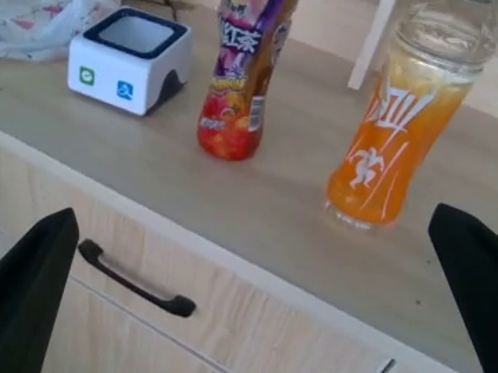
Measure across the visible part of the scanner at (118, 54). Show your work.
True size ≈ 13.1 cm
Endpoints: (73, 38), (188, 80)
Apparent size = √((188 − 73)² + (80 − 38)²) = 122 px
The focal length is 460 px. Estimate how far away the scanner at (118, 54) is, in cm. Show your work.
Depth = focal length × true size ÷ apparent size = 460 × 13.1 ÷ 122 = 49.4 cm
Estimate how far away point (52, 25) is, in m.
0.570
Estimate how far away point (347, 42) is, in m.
0.716
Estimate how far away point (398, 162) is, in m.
0.351
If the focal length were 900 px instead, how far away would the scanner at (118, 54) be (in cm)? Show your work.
Depth = focal length × true size ÷ apparent size = 900 × 13.1 ÷ 122 = 96.6 cm
